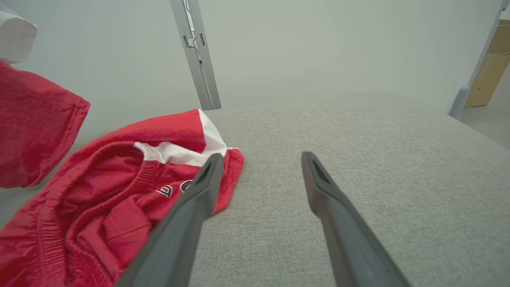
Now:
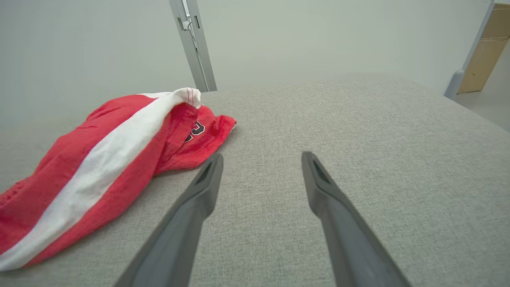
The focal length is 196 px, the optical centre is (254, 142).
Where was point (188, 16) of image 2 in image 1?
[192, 30]
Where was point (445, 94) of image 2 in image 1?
[450, 111]
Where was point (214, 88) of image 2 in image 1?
[218, 106]
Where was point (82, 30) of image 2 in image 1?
[89, 47]
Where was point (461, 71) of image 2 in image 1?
[467, 87]
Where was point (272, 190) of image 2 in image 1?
[279, 227]
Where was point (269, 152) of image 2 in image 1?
[275, 181]
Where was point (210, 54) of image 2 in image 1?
[215, 70]
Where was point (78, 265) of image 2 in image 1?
out of view
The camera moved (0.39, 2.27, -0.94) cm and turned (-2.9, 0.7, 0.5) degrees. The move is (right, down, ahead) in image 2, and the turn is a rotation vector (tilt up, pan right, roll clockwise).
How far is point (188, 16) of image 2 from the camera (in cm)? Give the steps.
Match in image 1: (192, 30)
Lens distortion: small
Without the rotation = (192, 30) rotated by (2.9, -0.7, -0.5) degrees = (186, 17)
Parallax in x = 186 - 188 = -2 px, too small to triangulate
Depth by eye: about 60.9 cm
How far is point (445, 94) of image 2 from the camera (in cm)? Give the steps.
Match in image 1: (450, 111)
Lens distortion: too large to triangulate
Depth by eye: about 79.6 cm
